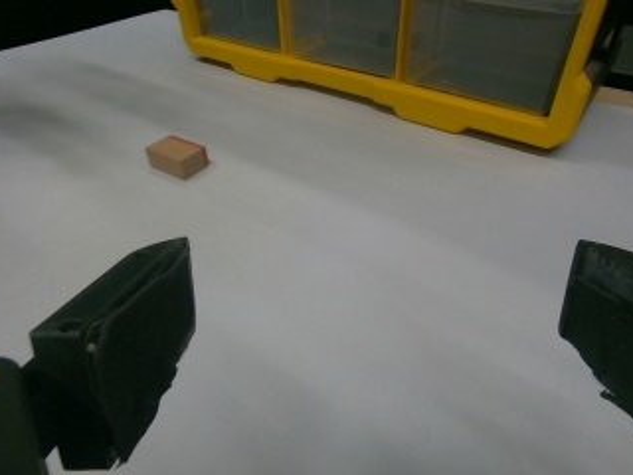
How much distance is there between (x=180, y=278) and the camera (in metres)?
0.085

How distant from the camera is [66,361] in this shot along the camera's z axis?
62 millimetres

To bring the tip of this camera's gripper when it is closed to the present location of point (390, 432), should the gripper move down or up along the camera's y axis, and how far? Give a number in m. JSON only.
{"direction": "down", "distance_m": 0.065}

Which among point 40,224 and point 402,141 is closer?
point 40,224

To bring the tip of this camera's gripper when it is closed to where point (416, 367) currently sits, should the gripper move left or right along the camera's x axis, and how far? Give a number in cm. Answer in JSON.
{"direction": "right", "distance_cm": 2.8}

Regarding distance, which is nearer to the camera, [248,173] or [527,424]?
[527,424]

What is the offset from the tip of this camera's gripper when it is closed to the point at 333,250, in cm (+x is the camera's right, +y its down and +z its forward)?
(-0.4, 0.1, 12.2)

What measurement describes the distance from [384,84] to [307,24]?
0.090 m

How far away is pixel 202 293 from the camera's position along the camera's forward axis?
0.701 feet

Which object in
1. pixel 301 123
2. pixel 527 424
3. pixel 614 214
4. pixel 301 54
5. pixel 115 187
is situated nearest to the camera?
pixel 527 424

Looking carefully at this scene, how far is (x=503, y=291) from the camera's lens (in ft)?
0.672

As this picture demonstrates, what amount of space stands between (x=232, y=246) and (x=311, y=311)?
65 millimetres

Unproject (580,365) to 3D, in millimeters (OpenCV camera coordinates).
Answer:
(109, 53, 173)

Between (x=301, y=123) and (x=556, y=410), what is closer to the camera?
(x=556, y=410)

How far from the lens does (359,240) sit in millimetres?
238

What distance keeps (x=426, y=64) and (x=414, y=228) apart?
15.2cm

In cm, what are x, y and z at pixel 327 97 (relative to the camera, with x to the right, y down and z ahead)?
(1.0, -12.6, 38.8)

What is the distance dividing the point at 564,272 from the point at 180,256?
199mm

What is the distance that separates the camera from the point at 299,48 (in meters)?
0.391

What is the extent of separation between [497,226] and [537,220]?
0.025 meters

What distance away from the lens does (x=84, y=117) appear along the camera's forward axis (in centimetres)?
37.5

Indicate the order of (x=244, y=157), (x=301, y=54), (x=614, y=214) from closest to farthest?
(x=614, y=214)
(x=244, y=157)
(x=301, y=54)

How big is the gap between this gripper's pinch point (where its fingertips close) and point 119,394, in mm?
65

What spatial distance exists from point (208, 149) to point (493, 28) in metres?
0.216

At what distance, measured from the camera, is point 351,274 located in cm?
21.9

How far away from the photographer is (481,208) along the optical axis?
10.04 inches

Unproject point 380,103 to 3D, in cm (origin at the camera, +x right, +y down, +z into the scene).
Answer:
(5.7, -11.7, 37.4)
